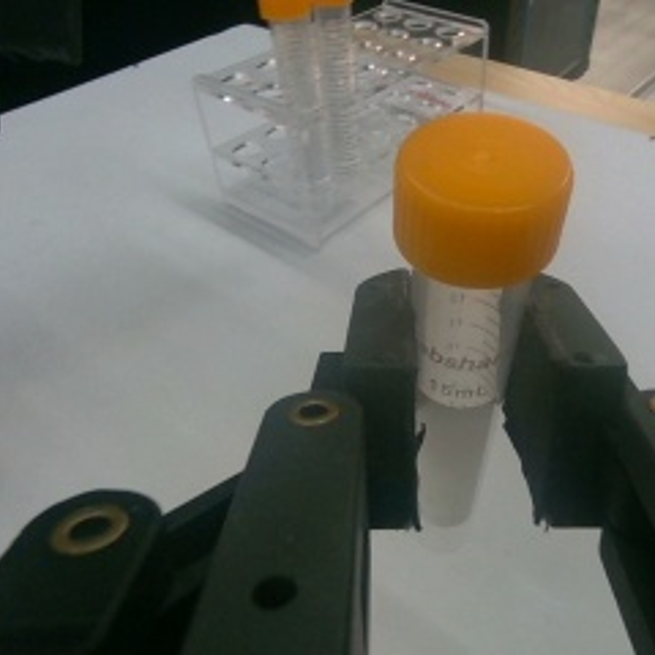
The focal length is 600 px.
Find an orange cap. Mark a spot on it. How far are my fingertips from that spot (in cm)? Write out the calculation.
Where the fingertips would meet: at (463, 362), depth ≈ 11.2 cm
Orange cap: at (484, 173), depth ≈ 5.9 cm
Ahead = object depth - fingertip depth = 5.9 - 11.2 = -5.3 cm
Right of the fingertips ≈ -0.2 cm
Down from the fingertips ≈ -2.2 cm
Distance = √(ahead² + right² + down²) = √((-5.3)² + (-0.2)² + (-2.2)²) = 5.7 cm
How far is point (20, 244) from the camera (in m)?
0.32
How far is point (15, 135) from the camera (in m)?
0.41
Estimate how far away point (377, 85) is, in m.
0.30
